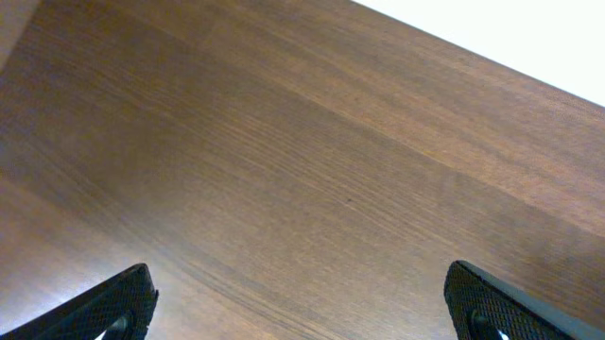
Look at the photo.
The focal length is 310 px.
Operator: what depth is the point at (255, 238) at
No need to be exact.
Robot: ~0.38 metres
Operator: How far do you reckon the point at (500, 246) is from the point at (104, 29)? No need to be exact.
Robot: ~0.60 metres
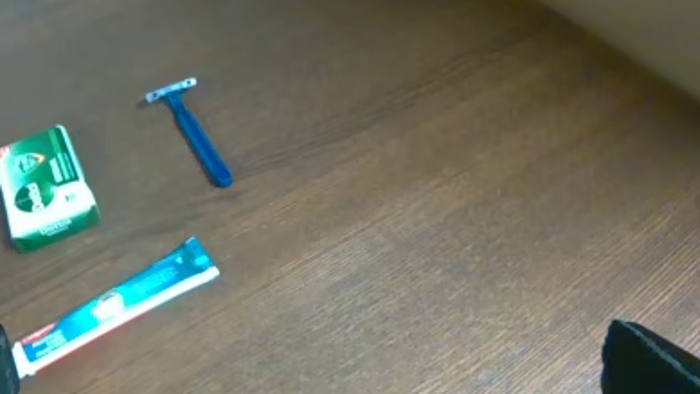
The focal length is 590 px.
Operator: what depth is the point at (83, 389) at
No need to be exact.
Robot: ~0.34 metres
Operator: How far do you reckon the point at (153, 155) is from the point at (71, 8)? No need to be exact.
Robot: ~0.23 metres
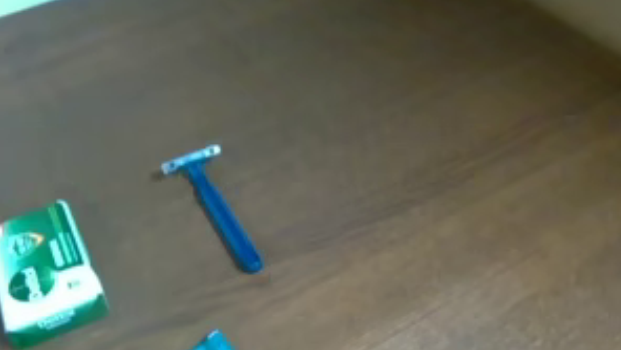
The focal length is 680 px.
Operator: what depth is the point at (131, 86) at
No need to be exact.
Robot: ~0.59 metres
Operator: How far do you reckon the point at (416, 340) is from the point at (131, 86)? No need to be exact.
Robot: ~0.33 metres
